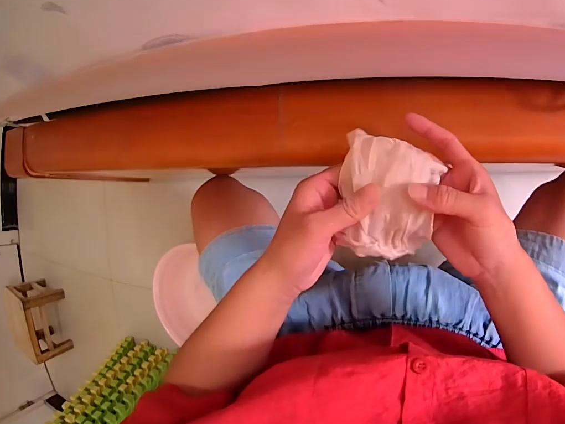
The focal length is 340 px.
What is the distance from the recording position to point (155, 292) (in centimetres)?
89.1

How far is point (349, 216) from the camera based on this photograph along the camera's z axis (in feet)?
0.810

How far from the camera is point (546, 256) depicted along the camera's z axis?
1.205 feet

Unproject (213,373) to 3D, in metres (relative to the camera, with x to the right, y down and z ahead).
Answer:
(-0.069, 0.142, 0.275)

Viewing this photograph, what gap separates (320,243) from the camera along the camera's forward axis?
0.248m

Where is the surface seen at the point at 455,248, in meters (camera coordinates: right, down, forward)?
(0.140, 0.033, 0.254)

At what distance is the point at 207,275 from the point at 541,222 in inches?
20.94

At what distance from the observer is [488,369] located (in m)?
0.198

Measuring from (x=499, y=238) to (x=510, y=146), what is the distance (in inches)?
6.03

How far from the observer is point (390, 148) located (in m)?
0.243

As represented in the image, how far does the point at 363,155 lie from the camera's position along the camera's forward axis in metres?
0.252

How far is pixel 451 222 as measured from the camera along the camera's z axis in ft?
0.866

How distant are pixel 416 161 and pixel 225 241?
14.44 inches

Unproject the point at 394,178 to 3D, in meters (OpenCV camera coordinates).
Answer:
(0.083, -0.024, 0.242)

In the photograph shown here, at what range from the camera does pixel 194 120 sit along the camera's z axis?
40.0 cm
